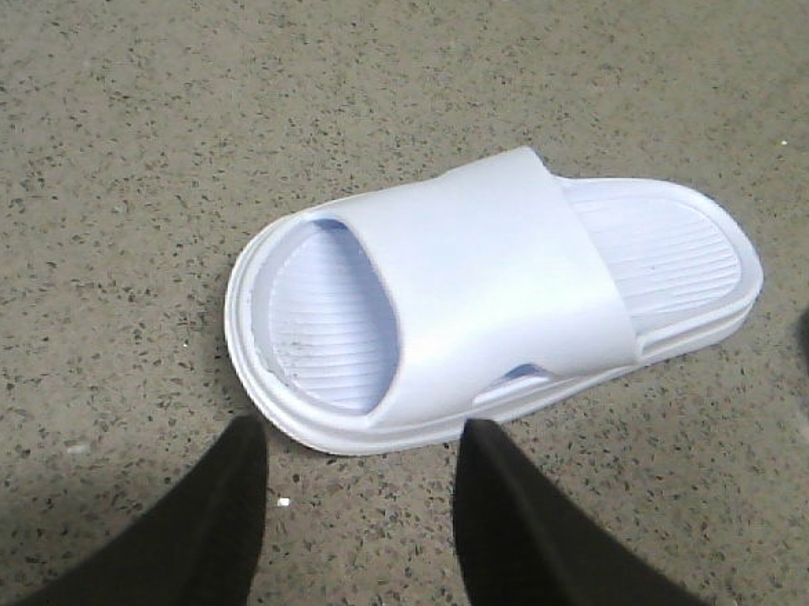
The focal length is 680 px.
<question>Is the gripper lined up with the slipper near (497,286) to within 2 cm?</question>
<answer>no</answer>
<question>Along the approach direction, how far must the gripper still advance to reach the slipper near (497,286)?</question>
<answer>4.2 in</answer>
